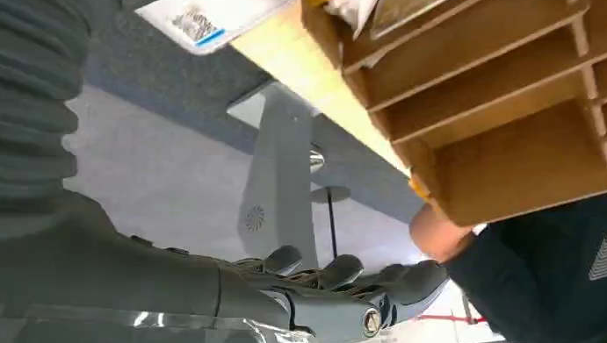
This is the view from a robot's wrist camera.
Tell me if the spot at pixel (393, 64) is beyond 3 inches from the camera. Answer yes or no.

yes

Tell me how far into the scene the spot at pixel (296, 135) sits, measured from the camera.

153.2 centimeters

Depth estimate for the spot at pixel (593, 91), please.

16.6 centimeters

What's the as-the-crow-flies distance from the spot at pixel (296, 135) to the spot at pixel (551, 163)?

133.2 centimeters

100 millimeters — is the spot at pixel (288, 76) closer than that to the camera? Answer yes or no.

no

